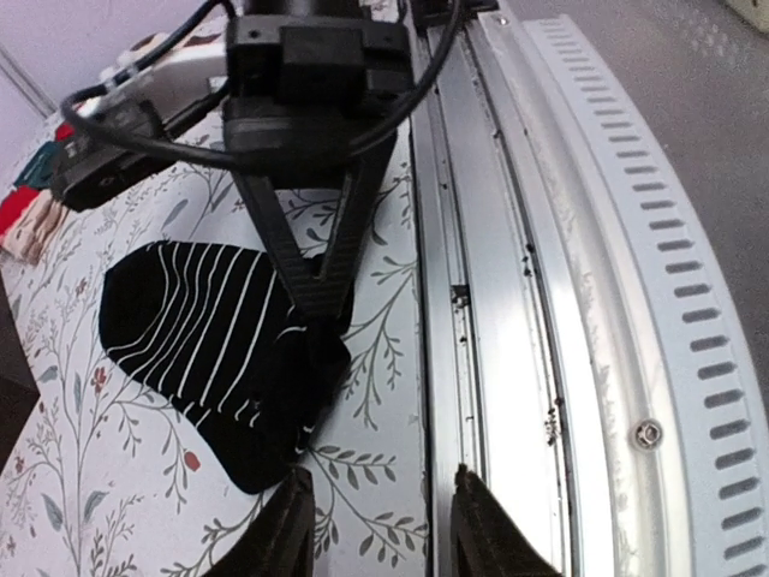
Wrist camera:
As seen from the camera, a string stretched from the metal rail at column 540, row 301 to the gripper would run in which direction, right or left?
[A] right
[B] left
B
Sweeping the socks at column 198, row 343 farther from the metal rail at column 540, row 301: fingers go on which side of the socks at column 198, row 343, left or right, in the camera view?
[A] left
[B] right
B
